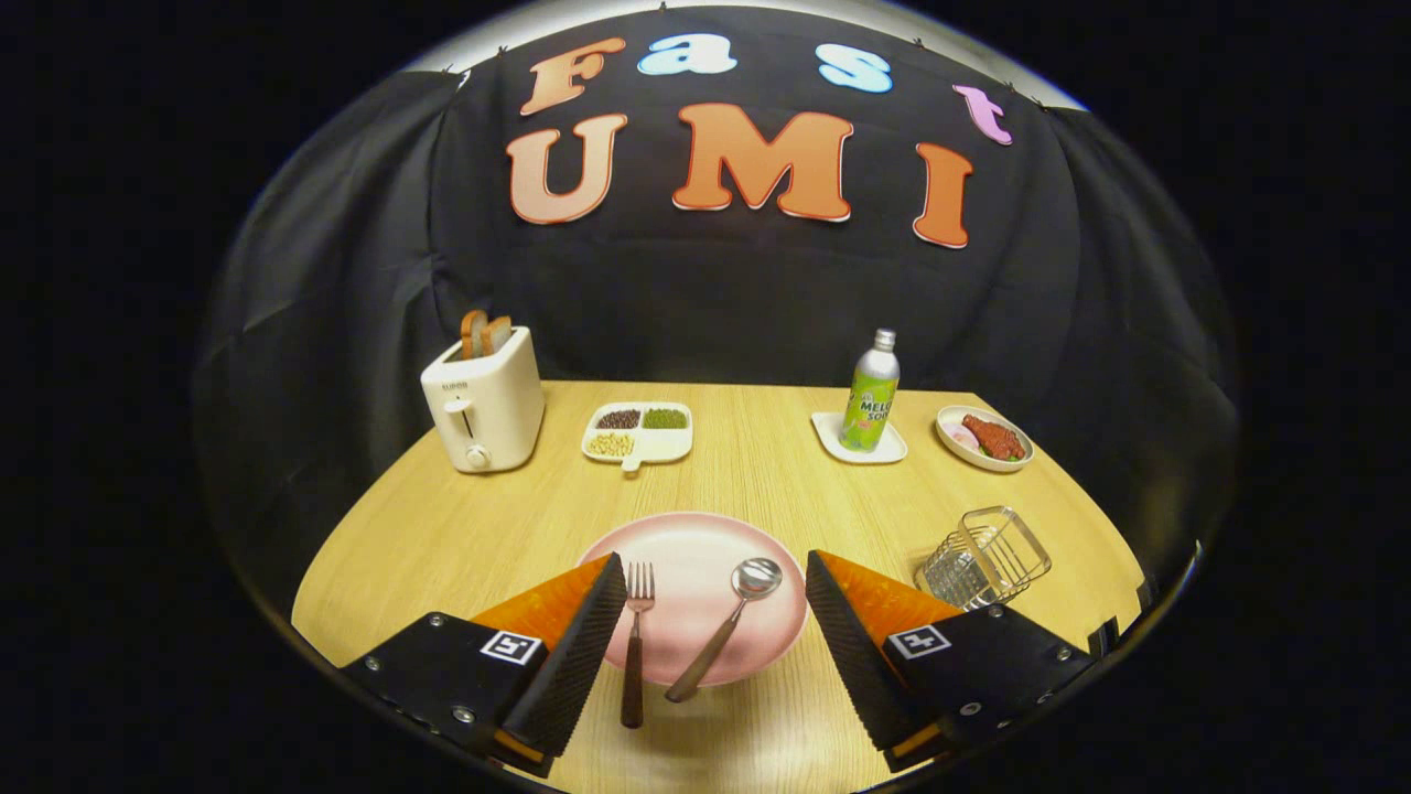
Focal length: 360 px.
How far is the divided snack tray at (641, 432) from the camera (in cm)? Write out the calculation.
Real span ≈ 15.5 cm
Edge pixels: (583, 436), (692, 436)
Apparent span = 692 − 583 = 109 px
Distance from the camera = focal length × real span ÷ apparent span = 360 × 15.5 ÷ 109 = 51.2 cm
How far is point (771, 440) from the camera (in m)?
0.517
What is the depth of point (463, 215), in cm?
58.0
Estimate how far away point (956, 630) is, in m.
0.060
